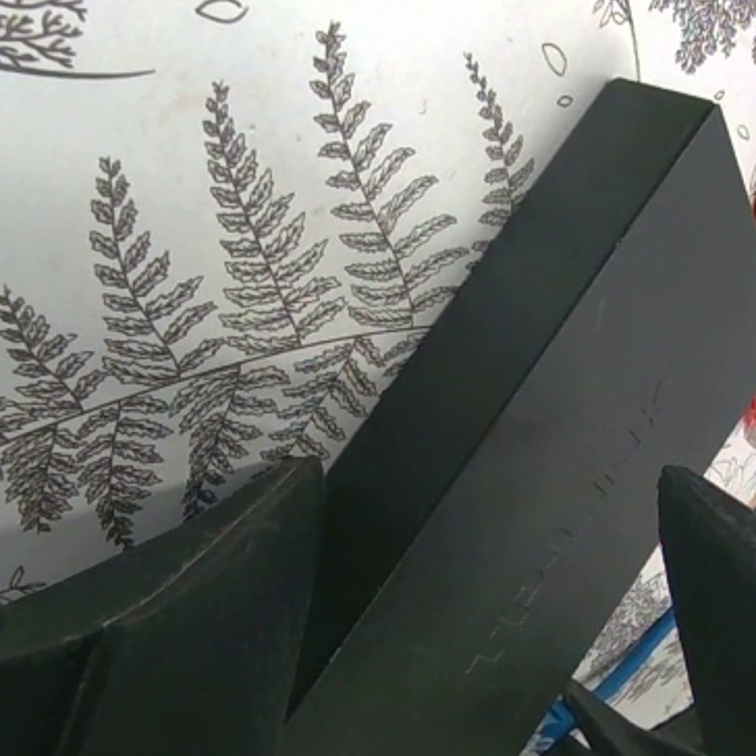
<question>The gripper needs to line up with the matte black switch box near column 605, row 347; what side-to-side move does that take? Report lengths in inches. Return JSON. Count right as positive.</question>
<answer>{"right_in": 0.9}</answer>
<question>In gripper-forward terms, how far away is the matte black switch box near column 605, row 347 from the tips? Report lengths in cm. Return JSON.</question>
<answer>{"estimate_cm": 2.6}</answer>
